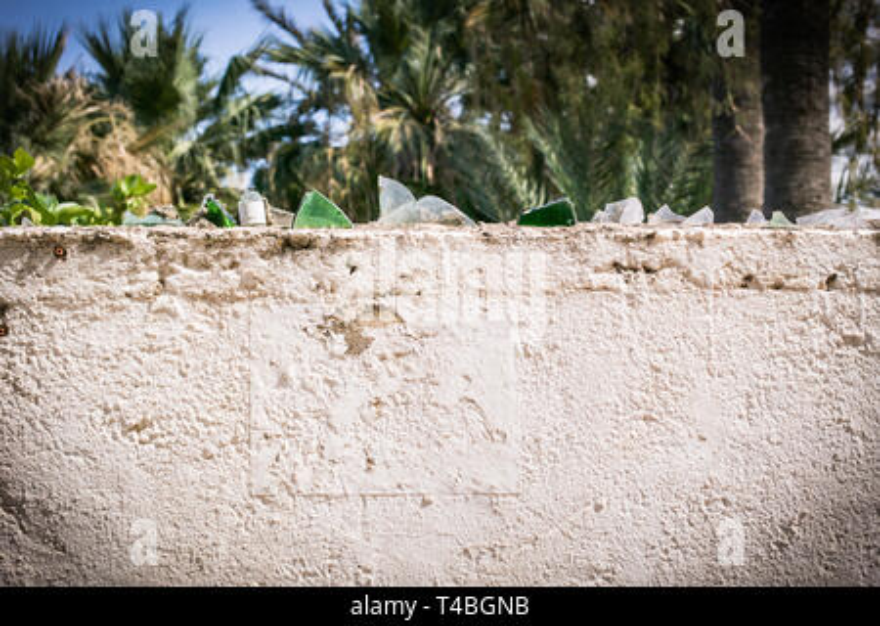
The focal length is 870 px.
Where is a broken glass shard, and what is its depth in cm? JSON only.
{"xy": [427, 214], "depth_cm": 84.1}
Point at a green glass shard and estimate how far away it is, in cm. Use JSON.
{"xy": [550, 216], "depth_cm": 80.2}
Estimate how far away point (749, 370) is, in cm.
75.7
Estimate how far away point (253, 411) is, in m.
0.730
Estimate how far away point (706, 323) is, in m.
0.754
